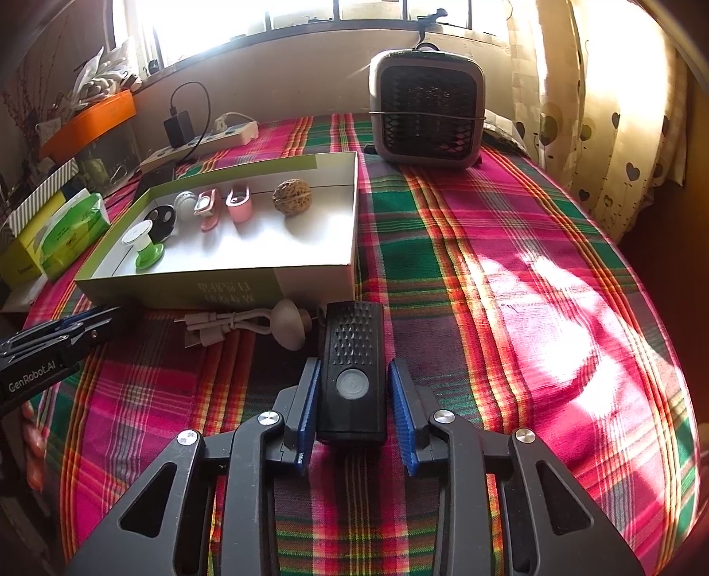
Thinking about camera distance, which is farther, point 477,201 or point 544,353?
point 477,201

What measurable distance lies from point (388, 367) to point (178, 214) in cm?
23.5

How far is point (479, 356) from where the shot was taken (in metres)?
0.129

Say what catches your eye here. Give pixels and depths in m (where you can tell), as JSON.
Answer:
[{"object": "white knob", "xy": [288, 323], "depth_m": 0.125}, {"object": "small grey heater", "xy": [427, 110], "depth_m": 0.212}, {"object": "white cable", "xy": [221, 325]}]

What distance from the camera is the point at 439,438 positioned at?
7.2 centimetres

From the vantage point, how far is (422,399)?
0.089 metres

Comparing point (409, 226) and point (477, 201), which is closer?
point (409, 226)

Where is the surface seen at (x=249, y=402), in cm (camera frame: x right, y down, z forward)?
(-5.1, 5.2, 12.0)

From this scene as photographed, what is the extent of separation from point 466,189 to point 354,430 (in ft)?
0.784

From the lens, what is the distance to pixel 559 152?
285 mm

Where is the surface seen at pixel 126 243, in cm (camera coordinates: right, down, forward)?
(-18.8, -4.5, 16.5)

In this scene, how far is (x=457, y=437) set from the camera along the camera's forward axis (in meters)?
0.068

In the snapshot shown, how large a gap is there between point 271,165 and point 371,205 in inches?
3.99

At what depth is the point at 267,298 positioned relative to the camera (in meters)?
0.144

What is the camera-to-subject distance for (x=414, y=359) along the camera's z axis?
0.131 metres

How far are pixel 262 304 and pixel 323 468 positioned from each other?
0.092m

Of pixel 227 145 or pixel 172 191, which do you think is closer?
pixel 172 191

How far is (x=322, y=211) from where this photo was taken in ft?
0.703
